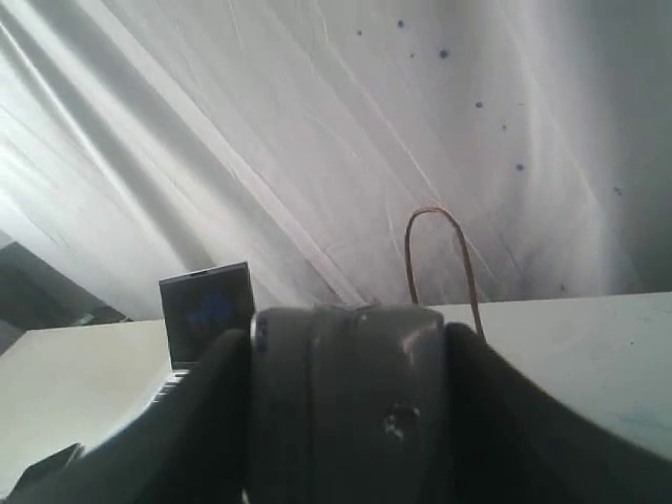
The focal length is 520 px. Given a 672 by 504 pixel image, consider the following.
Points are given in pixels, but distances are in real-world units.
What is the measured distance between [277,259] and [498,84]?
0.651 metres

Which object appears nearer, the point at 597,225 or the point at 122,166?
the point at 597,225

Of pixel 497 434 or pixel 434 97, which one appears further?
pixel 434 97

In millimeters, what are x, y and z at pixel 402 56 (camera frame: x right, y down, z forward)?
(88, -224, 675)

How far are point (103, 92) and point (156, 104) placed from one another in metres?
0.130

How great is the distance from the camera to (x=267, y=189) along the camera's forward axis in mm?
993

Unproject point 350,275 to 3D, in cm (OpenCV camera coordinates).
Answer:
(3.2, 9.9, 108.2)

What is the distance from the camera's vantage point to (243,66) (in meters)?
0.809

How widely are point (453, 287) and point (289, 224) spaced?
34.2cm

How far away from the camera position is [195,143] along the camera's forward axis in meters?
0.988

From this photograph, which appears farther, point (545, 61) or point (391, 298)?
point (391, 298)

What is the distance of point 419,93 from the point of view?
0.702 meters

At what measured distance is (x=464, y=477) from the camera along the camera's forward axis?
9.3cm

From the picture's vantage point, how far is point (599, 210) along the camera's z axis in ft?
2.278

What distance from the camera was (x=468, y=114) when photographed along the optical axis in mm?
691

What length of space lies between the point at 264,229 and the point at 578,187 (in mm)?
618

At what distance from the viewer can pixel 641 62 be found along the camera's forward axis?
1.780ft
